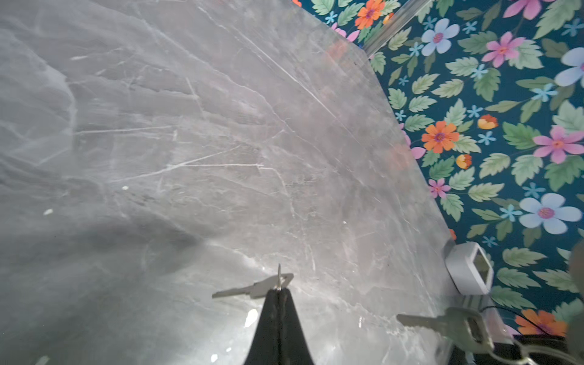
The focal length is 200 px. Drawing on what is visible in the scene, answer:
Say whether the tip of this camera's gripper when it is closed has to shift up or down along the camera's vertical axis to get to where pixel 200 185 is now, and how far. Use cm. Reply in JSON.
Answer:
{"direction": "up", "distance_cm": 5.1}

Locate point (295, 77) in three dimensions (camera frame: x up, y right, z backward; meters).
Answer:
(0.175, 0.026, -0.354)

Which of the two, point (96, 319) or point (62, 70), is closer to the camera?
point (96, 319)

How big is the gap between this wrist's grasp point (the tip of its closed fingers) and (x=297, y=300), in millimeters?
120

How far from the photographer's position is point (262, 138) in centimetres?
25.1

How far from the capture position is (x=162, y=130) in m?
0.182

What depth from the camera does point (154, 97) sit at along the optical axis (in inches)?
7.38

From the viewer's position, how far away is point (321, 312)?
21.3 cm

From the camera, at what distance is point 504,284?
1.761ft

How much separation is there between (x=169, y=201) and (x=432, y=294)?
1.500 feet

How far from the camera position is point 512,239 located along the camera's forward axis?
519mm

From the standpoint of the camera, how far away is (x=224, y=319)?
15.8 centimetres

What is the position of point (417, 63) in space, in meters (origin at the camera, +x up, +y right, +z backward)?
(0.355, 0.430, -0.637)

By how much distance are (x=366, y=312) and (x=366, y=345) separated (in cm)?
3.2

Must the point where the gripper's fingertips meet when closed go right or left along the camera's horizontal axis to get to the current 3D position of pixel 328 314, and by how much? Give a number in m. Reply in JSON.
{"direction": "right", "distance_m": 0.053}

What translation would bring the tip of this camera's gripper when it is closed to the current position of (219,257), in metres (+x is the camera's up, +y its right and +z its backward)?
(-0.006, -0.050, -0.078)

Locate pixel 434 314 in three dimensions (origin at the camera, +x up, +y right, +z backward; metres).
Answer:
(-0.208, 0.266, -0.351)

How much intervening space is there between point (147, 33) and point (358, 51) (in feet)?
2.094

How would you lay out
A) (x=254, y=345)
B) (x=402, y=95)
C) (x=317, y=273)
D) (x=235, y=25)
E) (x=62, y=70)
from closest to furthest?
(x=254, y=345) → (x=62, y=70) → (x=317, y=273) → (x=235, y=25) → (x=402, y=95)

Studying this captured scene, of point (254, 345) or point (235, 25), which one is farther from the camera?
point (235, 25)

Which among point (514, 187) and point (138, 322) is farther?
point (514, 187)

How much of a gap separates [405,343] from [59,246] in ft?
1.245

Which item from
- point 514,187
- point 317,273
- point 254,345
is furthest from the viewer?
point 514,187

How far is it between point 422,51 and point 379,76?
0.130 meters

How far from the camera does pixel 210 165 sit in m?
0.197

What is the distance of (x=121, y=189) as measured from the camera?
14.8cm

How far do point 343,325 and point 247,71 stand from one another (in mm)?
317
